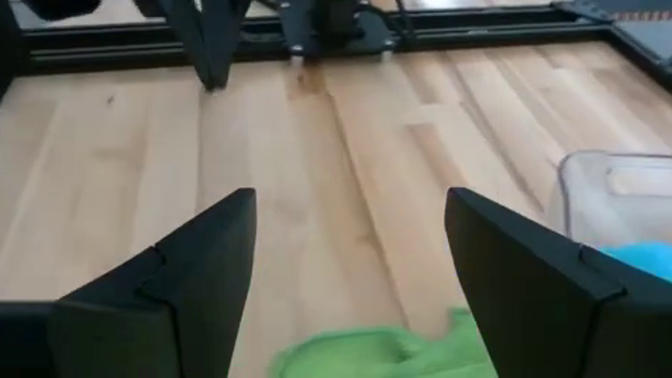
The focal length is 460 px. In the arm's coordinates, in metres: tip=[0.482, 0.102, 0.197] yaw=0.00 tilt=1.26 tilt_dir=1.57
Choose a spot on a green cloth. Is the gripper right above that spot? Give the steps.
Green cloth: pixel (392, 349)
Where the gripper would land: below the picture
Offset right in the picture ≈ 0.041 m
Offset up in the picture ≈ 0.061 m
Picture right, in the arm's axes = (cos(yaw), sin(yaw)) = (cos(0.00), sin(0.00)) = (1.000, 0.000)
Picture up, in the arm's axes = (-sin(yaw), cos(yaw)) = (0.000, 1.000)
Move = offset right * picture right + offset up * picture up = 0.041 * (1.000, 0.000) + 0.061 * (0.000, 1.000) = (0.041, 0.061) m
New position = tip + move = (0.482, 0.102) + (0.041, 0.061) = (0.523, 0.163) m
Distance to move = sqrt(0.041^2 + 0.061^2) = 0.073 m
Lined up (within 0.02 m)? 0.073 >= 0.02, so no
